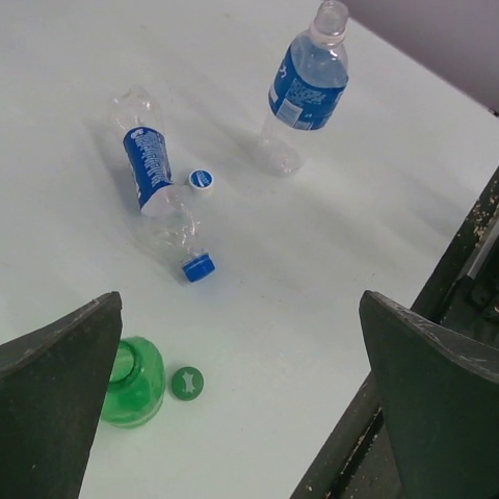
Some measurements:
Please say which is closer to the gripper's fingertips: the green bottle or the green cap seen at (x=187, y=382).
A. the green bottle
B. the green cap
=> A
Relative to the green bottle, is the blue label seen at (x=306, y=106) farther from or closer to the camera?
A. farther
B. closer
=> A
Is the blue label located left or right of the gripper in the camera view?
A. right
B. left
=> A
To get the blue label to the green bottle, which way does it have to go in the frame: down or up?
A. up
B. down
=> B
